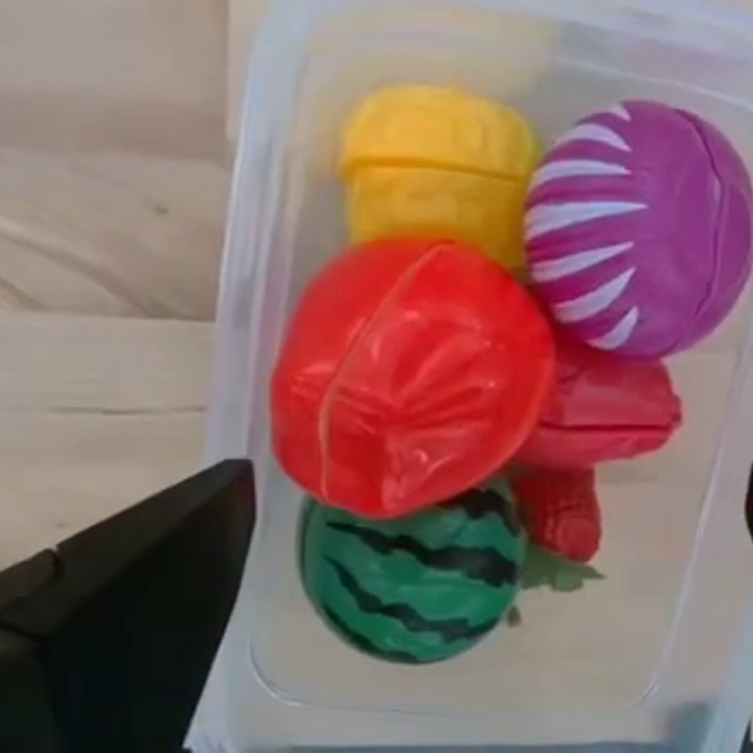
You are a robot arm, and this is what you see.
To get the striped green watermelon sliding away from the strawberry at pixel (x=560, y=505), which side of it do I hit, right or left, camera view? right
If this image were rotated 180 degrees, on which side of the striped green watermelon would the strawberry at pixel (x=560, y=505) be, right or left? left
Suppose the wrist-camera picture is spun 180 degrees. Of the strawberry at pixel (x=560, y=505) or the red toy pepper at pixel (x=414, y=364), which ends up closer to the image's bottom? the red toy pepper
